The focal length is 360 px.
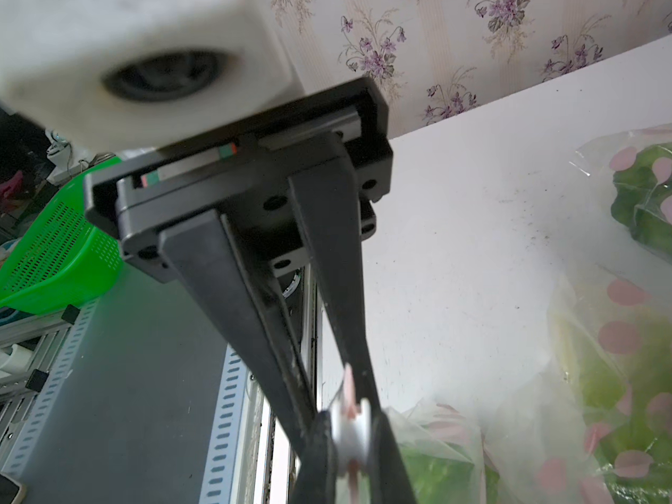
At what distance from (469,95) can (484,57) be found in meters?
0.07

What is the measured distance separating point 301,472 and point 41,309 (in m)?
0.84

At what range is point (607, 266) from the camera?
38.5 cm

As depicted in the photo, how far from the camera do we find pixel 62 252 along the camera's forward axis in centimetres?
84.7

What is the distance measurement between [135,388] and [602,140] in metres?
0.68

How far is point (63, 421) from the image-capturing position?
58.3cm

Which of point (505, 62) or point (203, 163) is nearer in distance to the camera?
point (203, 163)

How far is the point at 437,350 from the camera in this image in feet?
1.34

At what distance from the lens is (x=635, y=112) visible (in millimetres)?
478

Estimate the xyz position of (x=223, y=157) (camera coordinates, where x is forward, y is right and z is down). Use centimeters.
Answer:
(11.0, -3.4, -2.7)

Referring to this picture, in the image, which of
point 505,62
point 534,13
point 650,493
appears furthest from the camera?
point 505,62

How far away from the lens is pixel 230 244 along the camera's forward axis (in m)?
0.11

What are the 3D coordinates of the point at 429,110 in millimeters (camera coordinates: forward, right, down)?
(703, 191, -269)

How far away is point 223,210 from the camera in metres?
0.11

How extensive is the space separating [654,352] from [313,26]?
0.60 meters

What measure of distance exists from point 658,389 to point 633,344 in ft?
0.10

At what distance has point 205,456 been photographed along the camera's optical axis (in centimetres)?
45.2

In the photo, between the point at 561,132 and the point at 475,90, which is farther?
the point at 475,90

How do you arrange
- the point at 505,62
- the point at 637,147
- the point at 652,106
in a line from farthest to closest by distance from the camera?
the point at 505,62 → the point at 652,106 → the point at 637,147

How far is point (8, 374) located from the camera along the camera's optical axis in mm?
717

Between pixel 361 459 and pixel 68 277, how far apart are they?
741 mm

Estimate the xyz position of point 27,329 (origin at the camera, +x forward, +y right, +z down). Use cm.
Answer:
(73.9, -60.4, 14.0)
